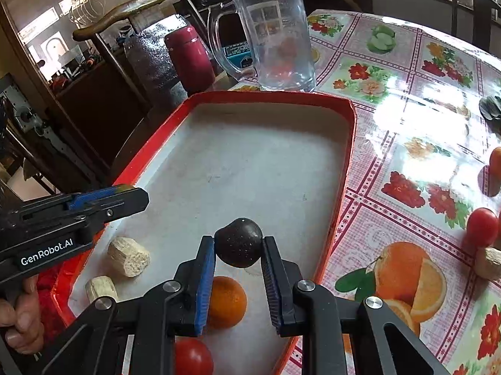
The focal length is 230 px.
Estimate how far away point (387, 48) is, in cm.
26.1
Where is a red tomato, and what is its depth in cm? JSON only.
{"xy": [193, 363], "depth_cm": 10.0}
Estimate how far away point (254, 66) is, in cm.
26.8
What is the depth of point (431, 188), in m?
0.146
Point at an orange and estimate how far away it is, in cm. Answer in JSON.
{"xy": [227, 311], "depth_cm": 11.5}
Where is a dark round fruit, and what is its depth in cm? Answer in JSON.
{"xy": [237, 242], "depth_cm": 11.5}
